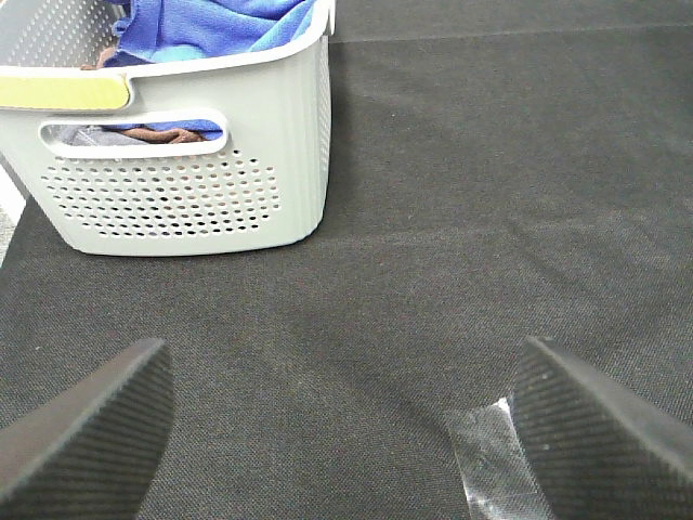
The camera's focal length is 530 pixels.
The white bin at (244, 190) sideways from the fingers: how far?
From here, 7.2cm to the left.
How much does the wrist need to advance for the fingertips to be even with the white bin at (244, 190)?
29.1cm along the approach axis.
